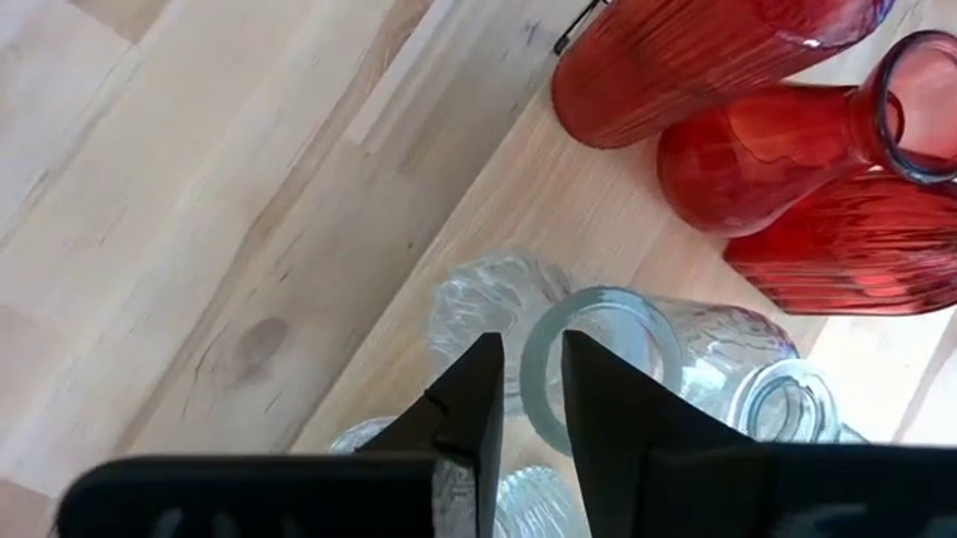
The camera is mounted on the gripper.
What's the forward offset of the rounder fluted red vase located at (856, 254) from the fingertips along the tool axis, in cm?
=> 8.3
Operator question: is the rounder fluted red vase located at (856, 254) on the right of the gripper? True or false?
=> True
